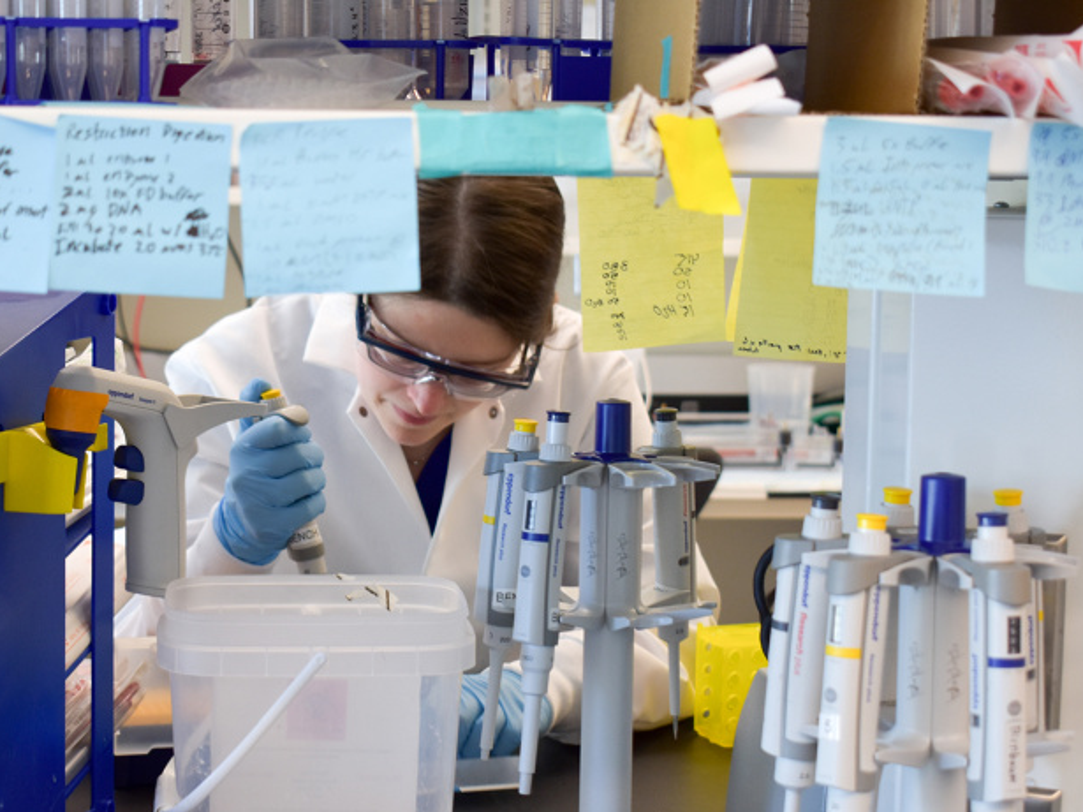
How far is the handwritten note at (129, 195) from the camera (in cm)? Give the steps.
Endpoints: (140, 118), (140, 294)
Physical size ~ 11.0 cm
Apparent size = 294 - 118 = 176 px
Focal length ~ 1250 px
Depth = focal length * physical size / apparent size = 1250 * 11.0 / 176 = 78.1 cm
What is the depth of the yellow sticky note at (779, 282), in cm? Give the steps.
Endpoints: (793, 178), (785, 360)
Physical size ~ 17.1 cm
Apparent size = sqrt((793 - 785)**2 + (360 - 178)**2) = 182 px
Depth = focal length * physical size / apparent size = 1250 * 17.1 / 182 = 117.4 cm
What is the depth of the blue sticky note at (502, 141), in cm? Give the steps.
Endpoints: (419, 142), (609, 140)
Physical size ~ 12.1 cm
Apparent size = sqrt((609 - 419)**2 + (142 - 140)**2) = 190 px
Depth = focal length * physical size / apparent size = 1250 * 12.1 / 190 = 79.6 cm
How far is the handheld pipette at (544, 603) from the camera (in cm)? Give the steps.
Endpoints: (568, 419), (520, 765)
Physical size ~ 27.7 cm
Apparent size = sqrt((568 - 520)**2 + (765 - 419)**2) = 349 px
Depth = focal length * physical size / apparent size = 1250 * 27.7 / 349 = 99.2 cm
